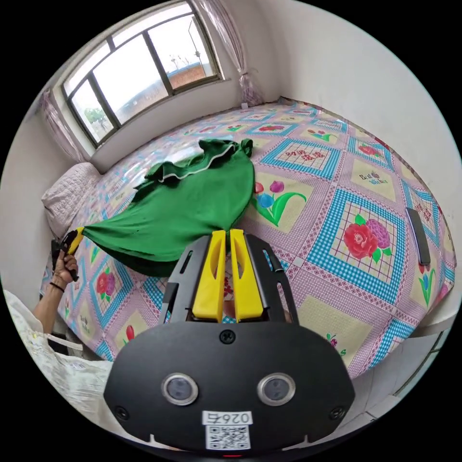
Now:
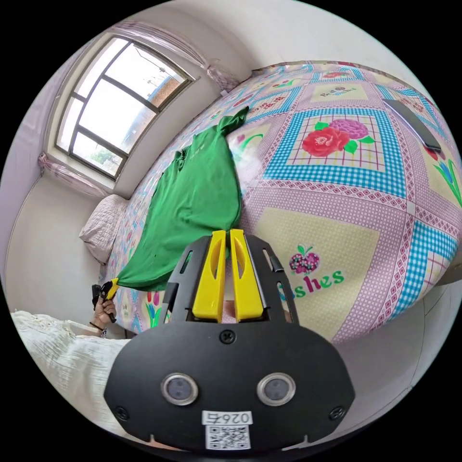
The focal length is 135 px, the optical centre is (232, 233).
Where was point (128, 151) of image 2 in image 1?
[122, 121]
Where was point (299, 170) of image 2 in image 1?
[339, 266]
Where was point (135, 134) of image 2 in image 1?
[135, 106]
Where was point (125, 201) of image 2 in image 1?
[98, 175]
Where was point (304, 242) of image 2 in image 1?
[332, 331]
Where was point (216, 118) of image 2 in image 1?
[236, 132]
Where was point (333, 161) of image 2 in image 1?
[363, 266]
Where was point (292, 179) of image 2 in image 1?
[333, 274]
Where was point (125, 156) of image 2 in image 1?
[117, 125]
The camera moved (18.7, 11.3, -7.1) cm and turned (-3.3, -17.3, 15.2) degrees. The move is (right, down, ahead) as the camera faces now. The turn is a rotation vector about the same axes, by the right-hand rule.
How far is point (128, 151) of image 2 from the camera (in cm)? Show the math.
In image 1: (122, 121)
Lens distortion: too large to triangulate
Depth by eye ≈ 186.9 cm
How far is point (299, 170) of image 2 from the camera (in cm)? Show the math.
In image 1: (339, 266)
Lens distortion: too large to triangulate
Depth by eye ≈ 23.6 cm
